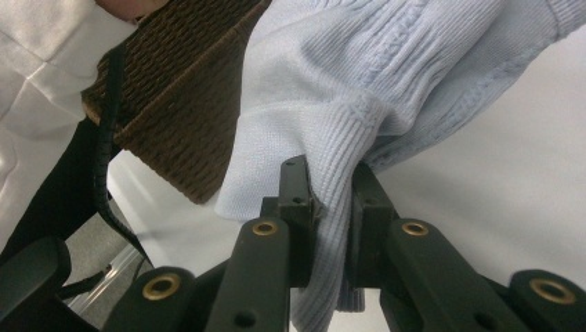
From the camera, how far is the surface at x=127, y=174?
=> The depth is 17.6 inches.
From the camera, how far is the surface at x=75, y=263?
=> The depth is 54.7 inches.
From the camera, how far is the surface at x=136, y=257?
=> The depth is 48.7 inches.
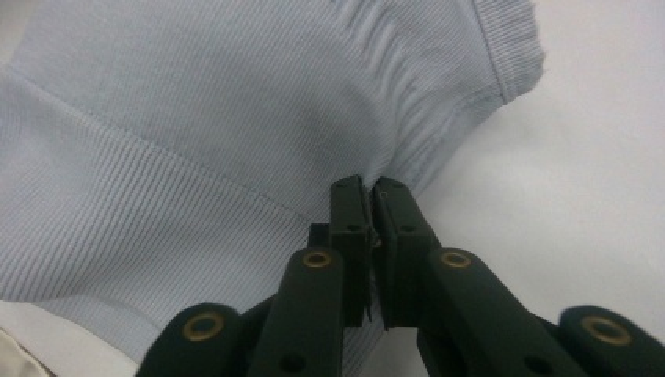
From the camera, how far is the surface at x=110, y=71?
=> The depth is 3.8 inches.
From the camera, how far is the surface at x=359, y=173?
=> The depth is 4.5 inches.
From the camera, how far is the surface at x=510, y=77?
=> The depth is 4.1 inches.
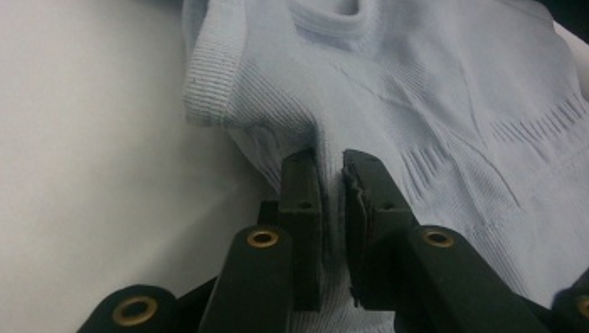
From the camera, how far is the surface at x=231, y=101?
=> The depth is 4.6 inches.
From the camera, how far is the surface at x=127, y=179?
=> The depth is 6.2 inches.
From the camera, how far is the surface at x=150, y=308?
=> The depth is 2.4 inches.
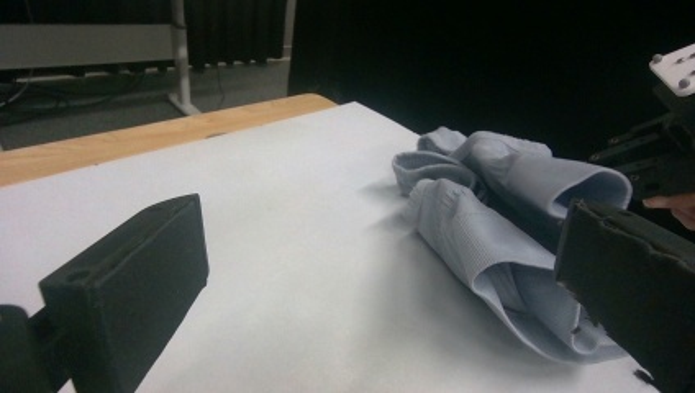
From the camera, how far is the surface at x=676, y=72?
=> The depth is 10.0 inches.
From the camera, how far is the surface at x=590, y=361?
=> The depth is 10.4 inches.
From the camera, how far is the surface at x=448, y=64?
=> The depth is 35.7 inches.
